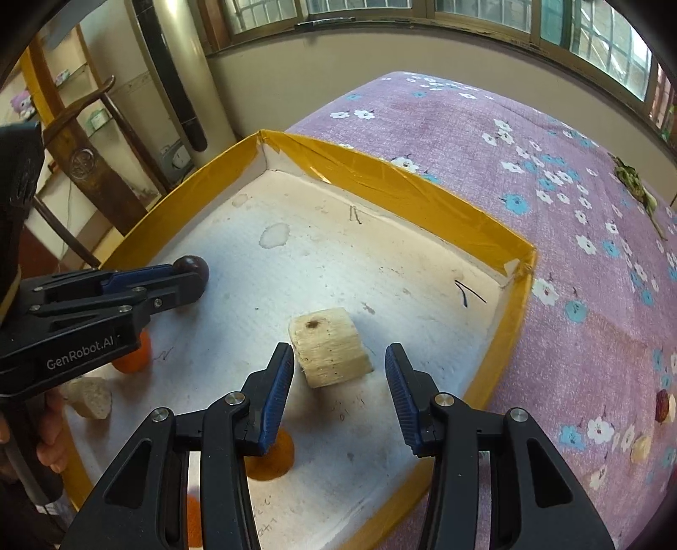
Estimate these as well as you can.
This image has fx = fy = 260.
The image puts pixel (366, 477) at a depth of 0.100 m.
The distance from pixel (553, 238) to pixel (203, 225) is 0.289 m.
Judging by eye, pixel (300, 62) is 0.971 m from the camera.
The 3D distance between pixel (426, 142) and pixel (518, 325) comes to 0.217 m.
